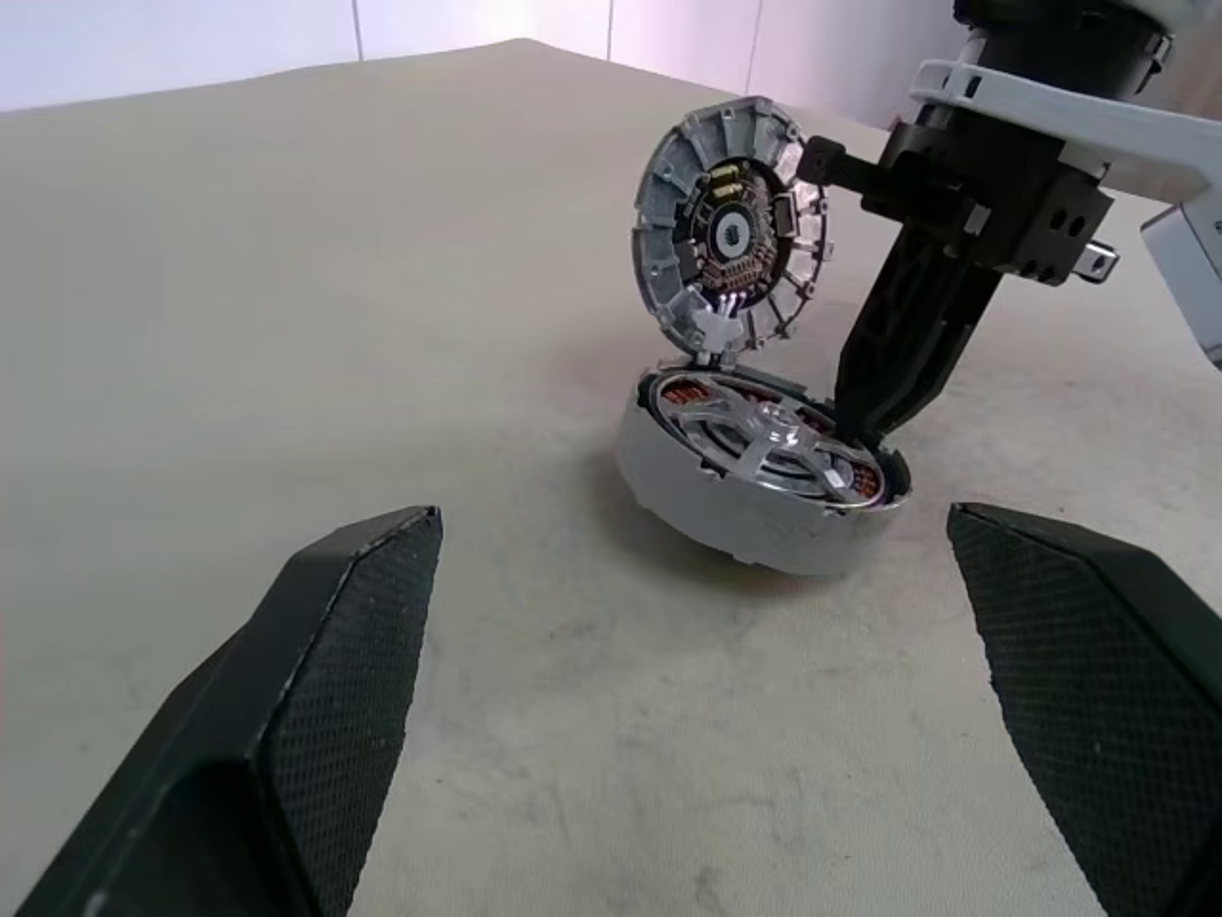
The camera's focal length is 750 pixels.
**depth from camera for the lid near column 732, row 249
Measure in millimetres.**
Estimated at 251 millimetres.

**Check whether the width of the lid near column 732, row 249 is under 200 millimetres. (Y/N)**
Y

